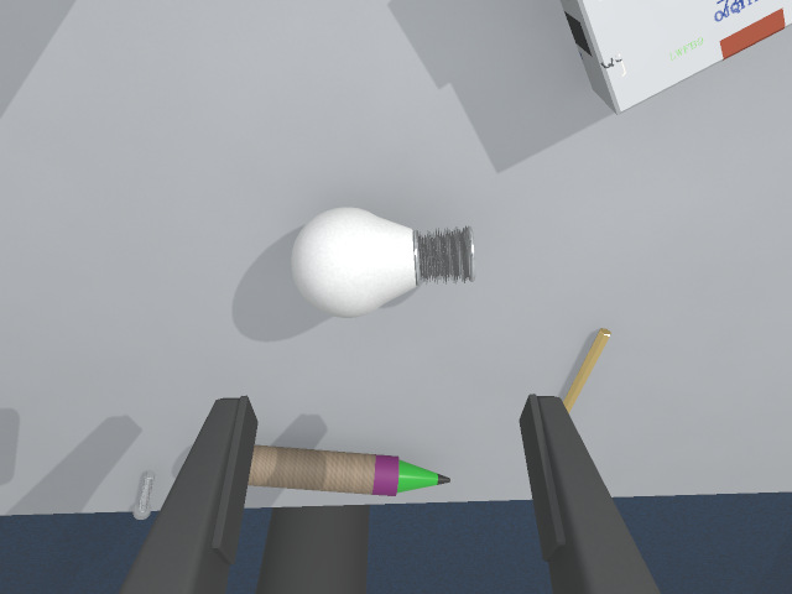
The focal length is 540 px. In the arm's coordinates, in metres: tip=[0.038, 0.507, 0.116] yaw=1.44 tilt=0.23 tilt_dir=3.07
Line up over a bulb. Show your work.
Bulb: pixel (371, 260)
Spot straight below the gripper: (390, 268)
Offset right in the picture ≈ -0.005 m
Offset up in the picture ≈ 0.022 m
Picture right, in the arm's axes = (cos(yaw), sin(yaw)) = (cos(1.44), sin(1.44)) = (0.130, 0.991)
Picture up, in the arm's axes = (-sin(yaw), cos(yaw)) = (-0.991, 0.130)
Move = offset right × picture right + offset up × picture up = -0.005 × (0.130, 0.991) + 0.022 × (-0.991, 0.130) = (-0.022, -0.002) m
Goal = tip + move = (0.038, 0.507) + (-0.022, -0.002) = (0.016, 0.505) m
Distance to move = √((-0.022)² + (-0.002)²) = 0.022 m
Lined up already (within 0.02 m)? 0.022 ≥ 0.02, so no
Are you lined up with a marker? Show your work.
Marker: pixel (337, 472)
Spot straight below the gripper: (390, 268)
Offset right in the picture ≈ -0.022 m
Offset up in the picture ≈ -0.093 m
Picture right, in the arm's axes = (cos(yaw), sin(yaw)) = (cos(1.44), sin(1.44)) = (0.130, 0.991)
Picture up, in the arm's axes = (-sin(yaw), cos(yaw)) = (-0.991, 0.130)
Move = offset right × picture right + offset up × picture up = -0.022 × (0.130, 0.991) + (-0.093) × (-0.991, 0.130) = (0.089, -0.034) m
Goal = tip + move = (0.038, 0.507) + (0.089, -0.034) = (0.127, 0.473) m
Distance to move = √(0.089² + (-0.034)²) = 0.095 m
Lined up (within 0.02 m)? 0.095 ≥ 0.02, so no
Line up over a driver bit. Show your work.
Driver bit: pixel (587, 368)
Spot straight below the gripper: (390, 268)
Offset right in the picture ≈ 0.074 m
Offset up in the picture ≈ -0.041 m
Picture right, in the arm's axes = (cos(yaw), sin(yaw)) = (cos(1.44), sin(1.44)) = (0.130, 0.991)
Picture up, in the arm's axes = (-sin(yaw), cos(yaw)) = (-0.991, 0.130)
Move = offset right × picture right + offset up × picture up = 0.074 × (0.130, 0.991) + (-0.041) × (-0.991, 0.130) = (0.050, 0.068) m
Goal = tip + move = (0.038, 0.507) + (0.050, 0.068) = (0.088, 0.575) m
Distance to move = √(0.050² + 0.068²) = 0.084 m
Lined up already (within 0.02 m)? 0.084 ≥ 0.02, so no
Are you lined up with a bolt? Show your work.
Bolt: pixel (145, 498)
Spot straight below the gripper: (390, 268)
Offset right in the picture ≈ -0.113 m
Offset up in the picture ≈ -0.124 m
Picture right, in the arm's axes = (cos(yaw), sin(yaw)) = (cos(1.44), sin(1.44)) = (0.130, 0.991)
Picture up, in the arm's axes = (-sin(yaw), cos(yaw)) = (-0.991, 0.130)
Move = offset right × picture right + offset up × picture up = -0.113 × (0.130, 0.991) + (-0.124) × (-0.991, 0.130) = (0.108, -0.128) m
Goal = tip + move = (0.038, 0.507) + (0.108, -0.128) = (0.146, 0.379) m
Distance to move = √(0.108² + (-0.128)²) = 0.167 m
Lined up (within 0.02 m)? 0.167 ≥ 0.02, so no
